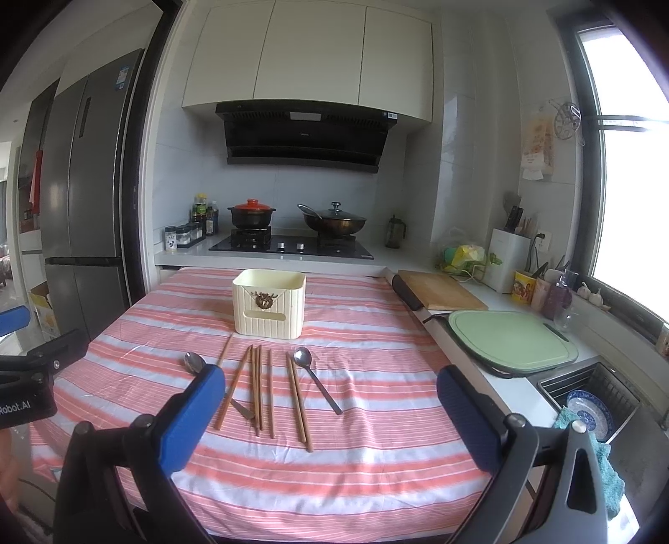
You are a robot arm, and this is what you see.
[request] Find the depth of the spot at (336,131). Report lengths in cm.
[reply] ~116.0 centimeters.
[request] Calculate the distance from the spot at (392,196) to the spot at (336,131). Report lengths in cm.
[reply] ~53.2 centimeters.
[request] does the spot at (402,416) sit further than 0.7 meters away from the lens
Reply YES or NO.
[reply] NO.
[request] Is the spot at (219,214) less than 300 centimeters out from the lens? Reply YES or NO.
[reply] YES.
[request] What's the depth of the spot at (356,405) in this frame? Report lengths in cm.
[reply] ~39.3 centimeters.
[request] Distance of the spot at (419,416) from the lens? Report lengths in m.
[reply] ~0.374 meters.
